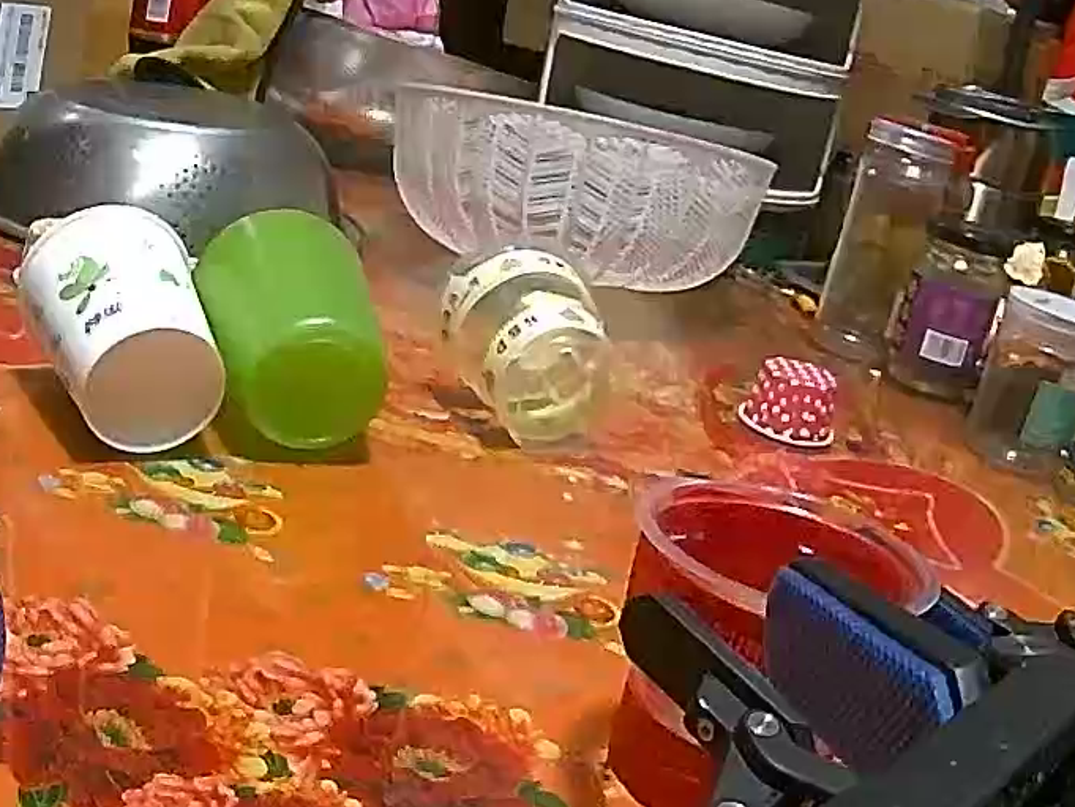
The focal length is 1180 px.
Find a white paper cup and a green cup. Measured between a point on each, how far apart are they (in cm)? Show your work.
White paper cup: at (123, 327), depth ≈ 38.9 cm
Green cup: at (297, 327), depth ≈ 41.7 cm
Gap in the image plane ≈ 5.7 cm
Depth gap = 41.7 − 38.9 = 2.8 cm
Straight-line distance = √(gap in the image plane² + depth gap²) = √(5.7² + 2.8²) = 6.4 cm
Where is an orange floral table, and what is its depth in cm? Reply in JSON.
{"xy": [226, 556], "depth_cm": 36.1}
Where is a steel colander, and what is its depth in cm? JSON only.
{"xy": [155, 153], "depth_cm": 64.3}
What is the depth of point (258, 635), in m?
0.323
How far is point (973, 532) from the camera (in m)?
0.478
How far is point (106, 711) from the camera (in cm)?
27.8
